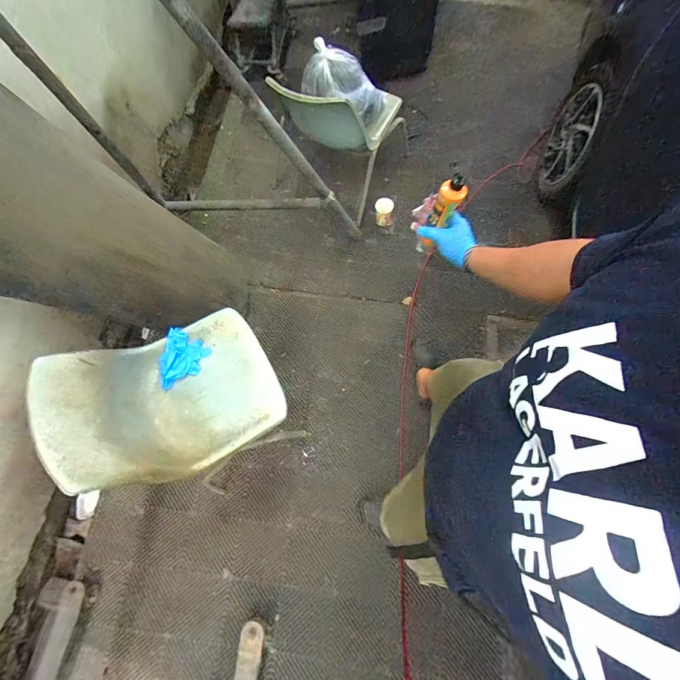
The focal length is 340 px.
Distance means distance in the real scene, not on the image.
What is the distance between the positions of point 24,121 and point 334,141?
110.3cm

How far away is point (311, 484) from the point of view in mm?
1422

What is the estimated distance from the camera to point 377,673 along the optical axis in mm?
1245

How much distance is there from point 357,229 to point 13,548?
77.13 inches

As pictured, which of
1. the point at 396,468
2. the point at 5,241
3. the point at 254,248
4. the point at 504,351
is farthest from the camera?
the point at 254,248

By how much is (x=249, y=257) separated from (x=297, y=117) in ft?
2.212

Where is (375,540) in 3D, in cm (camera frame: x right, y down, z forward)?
(13.8, 79.3, 135.6)

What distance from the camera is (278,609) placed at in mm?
1296

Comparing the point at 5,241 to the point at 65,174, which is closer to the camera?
the point at 5,241

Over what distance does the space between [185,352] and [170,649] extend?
43.82 inches

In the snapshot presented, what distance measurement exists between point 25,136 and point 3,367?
76.6 centimetres

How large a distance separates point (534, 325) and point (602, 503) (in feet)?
5.257

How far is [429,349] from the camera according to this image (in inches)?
61.78

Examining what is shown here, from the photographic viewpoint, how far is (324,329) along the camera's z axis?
5.357 feet

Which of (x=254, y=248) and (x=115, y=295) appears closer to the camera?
(x=115, y=295)

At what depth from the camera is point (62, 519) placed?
1.469 meters

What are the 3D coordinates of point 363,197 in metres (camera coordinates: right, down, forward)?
(0.143, -0.867, 2.014)

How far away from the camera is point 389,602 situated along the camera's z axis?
132.4 cm

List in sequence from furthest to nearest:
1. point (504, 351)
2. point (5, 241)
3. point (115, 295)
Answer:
point (504, 351)
point (115, 295)
point (5, 241)

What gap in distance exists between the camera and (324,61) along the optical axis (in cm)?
134.3

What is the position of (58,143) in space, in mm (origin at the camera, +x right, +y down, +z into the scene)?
(-847, -591, 973)

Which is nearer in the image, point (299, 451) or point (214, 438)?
point (214, 438)

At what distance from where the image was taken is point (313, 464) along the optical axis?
1.440 metres
